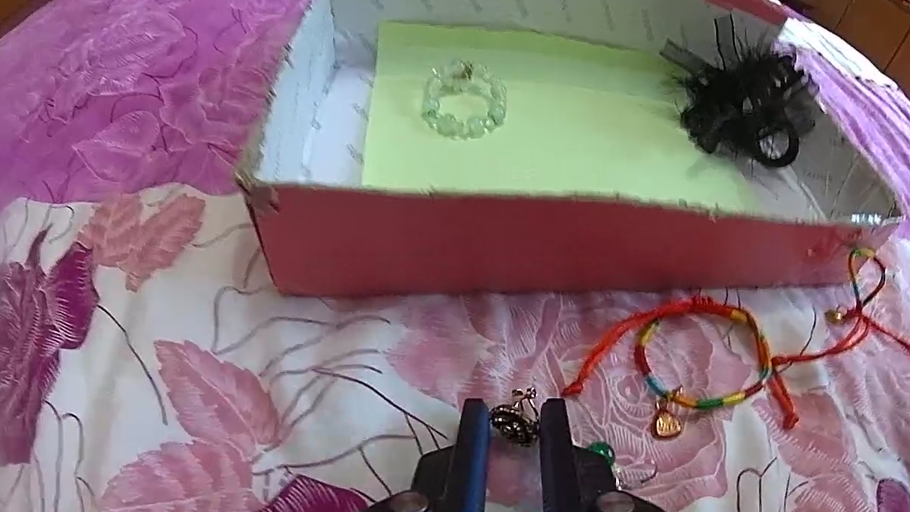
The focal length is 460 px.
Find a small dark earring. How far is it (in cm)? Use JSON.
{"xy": [513, 419], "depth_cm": 12.6}
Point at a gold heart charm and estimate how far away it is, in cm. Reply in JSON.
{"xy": [666, 425], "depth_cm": 13.6}
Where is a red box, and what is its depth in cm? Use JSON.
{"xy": [542, 256], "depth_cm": 13.4}
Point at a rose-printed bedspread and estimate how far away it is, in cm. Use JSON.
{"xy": [167, 395], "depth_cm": 10.1}
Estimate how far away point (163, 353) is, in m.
0.11
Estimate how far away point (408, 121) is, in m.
0.19
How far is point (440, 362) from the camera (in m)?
0.13
